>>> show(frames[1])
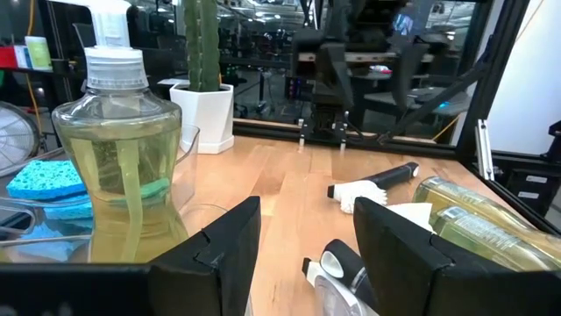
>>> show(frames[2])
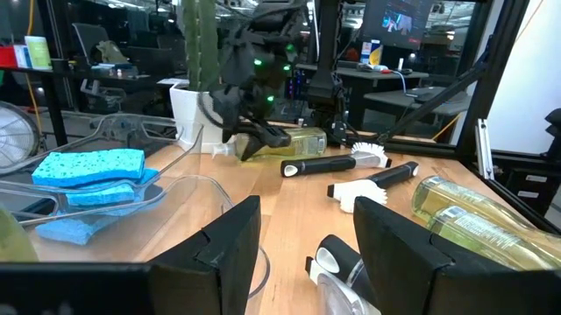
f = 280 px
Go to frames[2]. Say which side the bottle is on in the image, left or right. right
